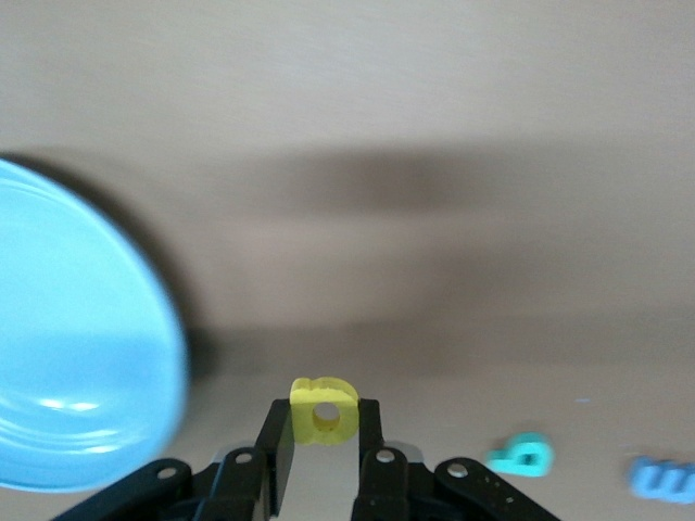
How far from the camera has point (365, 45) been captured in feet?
0.591

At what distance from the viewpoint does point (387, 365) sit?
0.233 meters

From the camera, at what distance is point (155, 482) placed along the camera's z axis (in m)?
0.104

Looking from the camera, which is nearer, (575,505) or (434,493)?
(434,493)

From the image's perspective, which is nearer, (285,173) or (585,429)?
(285,173)

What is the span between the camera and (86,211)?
187 millimetres

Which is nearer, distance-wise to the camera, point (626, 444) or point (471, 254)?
point (471, 254)

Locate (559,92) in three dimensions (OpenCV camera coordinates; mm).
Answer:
(91, -75, 181)

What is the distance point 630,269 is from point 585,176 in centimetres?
5.4

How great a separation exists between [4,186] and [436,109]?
21.0 cm

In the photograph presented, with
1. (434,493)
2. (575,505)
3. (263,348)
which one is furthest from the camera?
(575,505)

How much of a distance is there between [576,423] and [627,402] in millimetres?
29

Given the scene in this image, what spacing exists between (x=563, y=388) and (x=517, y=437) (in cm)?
4.0

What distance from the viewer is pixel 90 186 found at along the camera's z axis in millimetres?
209

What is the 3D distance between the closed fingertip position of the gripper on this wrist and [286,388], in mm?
83

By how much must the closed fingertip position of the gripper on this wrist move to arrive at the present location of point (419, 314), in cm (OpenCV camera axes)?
(4.7, -3.6, 5.7)

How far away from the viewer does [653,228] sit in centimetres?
19.8

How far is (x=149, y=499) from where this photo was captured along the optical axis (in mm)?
99

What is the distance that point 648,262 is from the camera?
0.669 ft

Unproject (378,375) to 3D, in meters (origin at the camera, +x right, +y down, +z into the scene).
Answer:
(0.015, 0.062, 0.236)

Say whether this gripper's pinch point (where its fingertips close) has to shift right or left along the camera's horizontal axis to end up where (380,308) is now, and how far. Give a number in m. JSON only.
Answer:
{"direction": "right", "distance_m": 0.026}

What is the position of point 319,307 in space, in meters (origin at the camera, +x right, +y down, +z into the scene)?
(-0.017, 0.023, 0.224)

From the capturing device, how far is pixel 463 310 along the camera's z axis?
21.9 centimetres

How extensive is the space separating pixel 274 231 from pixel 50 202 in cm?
11.0

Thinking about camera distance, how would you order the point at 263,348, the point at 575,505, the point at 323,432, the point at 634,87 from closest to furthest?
1. the point at 323,432
2. the point at 634,87
3. the point at 263,348
4. the point at 575,505

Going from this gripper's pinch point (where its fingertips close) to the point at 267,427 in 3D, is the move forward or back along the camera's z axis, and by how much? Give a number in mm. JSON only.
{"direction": "back", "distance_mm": 26}

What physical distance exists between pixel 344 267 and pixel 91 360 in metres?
0.155
